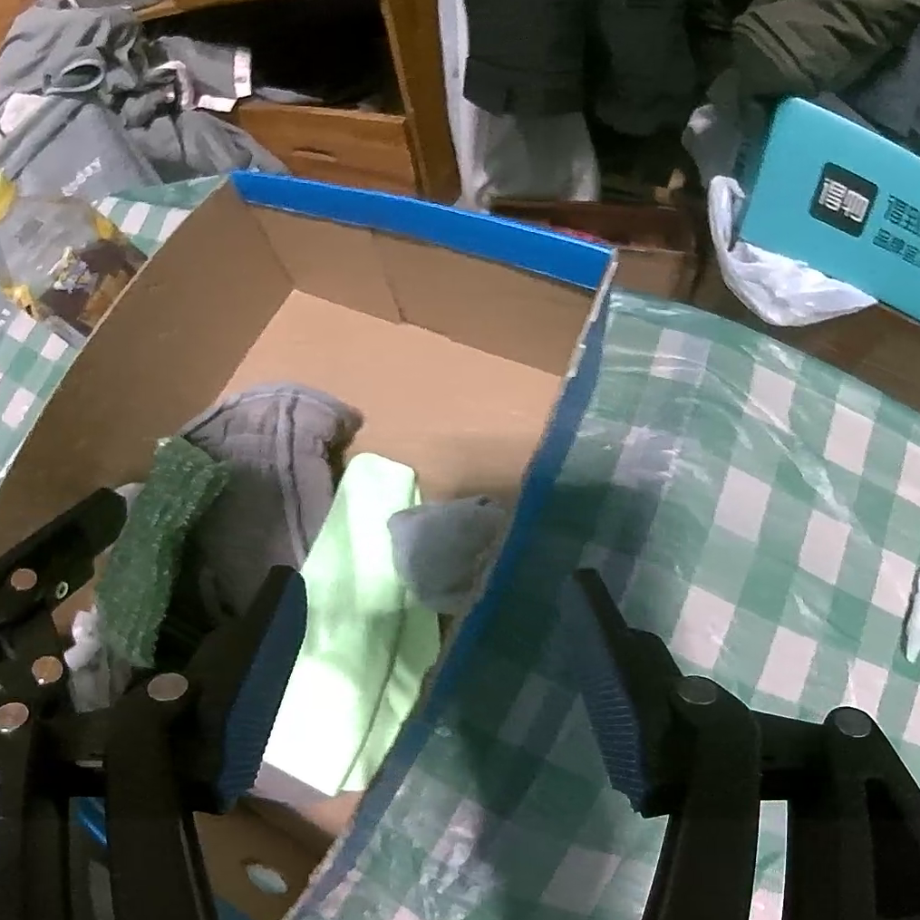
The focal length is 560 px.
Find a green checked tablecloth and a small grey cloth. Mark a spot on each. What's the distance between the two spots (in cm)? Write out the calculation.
Green checked tablecloth: pixel (819, 490), depth: about 26.4 cm
Small grey cloth: pixel (448, 549), depth: about 24.3 cm
Offset in the image plane: about 21.6 cm
Depth offset = 26.4 - 24.3 = 2.1 cm
Straight-line distance = sqrt(offset in the image plane^2 + depth offset^2) = sqrt(21.6^2 + 2.1^2) = 21.7 cm
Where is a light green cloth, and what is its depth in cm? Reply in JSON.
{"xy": [366, 572], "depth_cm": 26.5}
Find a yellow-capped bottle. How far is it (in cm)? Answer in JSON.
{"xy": [40, 255], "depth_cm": 25.2}
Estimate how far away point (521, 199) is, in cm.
72.7
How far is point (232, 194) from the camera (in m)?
0.295
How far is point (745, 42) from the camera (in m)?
0.303
